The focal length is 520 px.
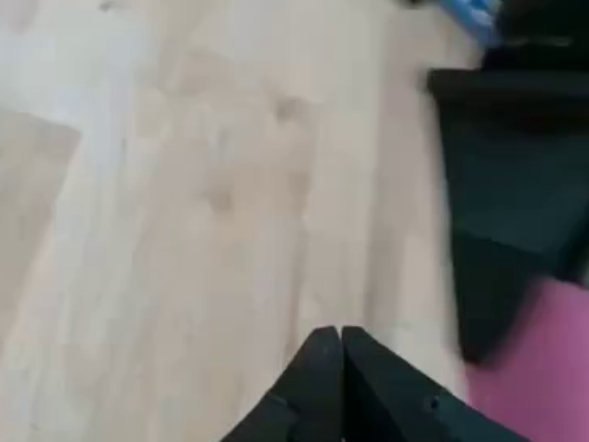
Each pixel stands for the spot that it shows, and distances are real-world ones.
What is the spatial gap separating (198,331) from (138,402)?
0.048 m

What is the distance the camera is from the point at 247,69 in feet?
1.213

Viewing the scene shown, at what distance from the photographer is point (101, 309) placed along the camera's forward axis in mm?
269

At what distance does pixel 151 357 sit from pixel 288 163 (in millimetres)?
155

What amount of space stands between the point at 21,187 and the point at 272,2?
0.767ft

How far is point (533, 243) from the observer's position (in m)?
0.142

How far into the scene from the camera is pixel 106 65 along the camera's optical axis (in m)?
0.326

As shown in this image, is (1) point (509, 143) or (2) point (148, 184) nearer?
(1) point (509, 143)

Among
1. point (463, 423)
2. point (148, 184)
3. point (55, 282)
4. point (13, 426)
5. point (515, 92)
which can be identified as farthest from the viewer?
point (148, 184)

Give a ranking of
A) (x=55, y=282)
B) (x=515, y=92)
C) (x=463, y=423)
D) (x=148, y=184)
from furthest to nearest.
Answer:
(x=148, y=184), (x=55, y=282), (x=515, y=92), (x=463, y=423)

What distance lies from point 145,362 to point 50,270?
6.8cm

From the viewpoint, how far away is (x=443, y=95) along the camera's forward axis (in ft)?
0.493

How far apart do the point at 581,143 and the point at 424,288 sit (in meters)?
0.228

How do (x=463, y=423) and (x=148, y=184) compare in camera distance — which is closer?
(x=463, y=423)

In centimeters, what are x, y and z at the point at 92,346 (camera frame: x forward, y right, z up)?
(26.0, -10.3, -6.4)

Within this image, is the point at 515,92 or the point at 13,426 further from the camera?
the point at 13,426

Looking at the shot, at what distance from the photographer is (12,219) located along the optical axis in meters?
0.268

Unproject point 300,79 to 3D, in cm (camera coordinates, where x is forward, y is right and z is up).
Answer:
(38.6, 0.4, 10.2)

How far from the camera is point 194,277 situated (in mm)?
296

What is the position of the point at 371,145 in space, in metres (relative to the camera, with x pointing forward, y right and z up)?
(0.389, 0.057, 0.055)

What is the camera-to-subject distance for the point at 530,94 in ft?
0.460

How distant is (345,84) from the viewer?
403mm

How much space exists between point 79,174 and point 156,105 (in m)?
0.068
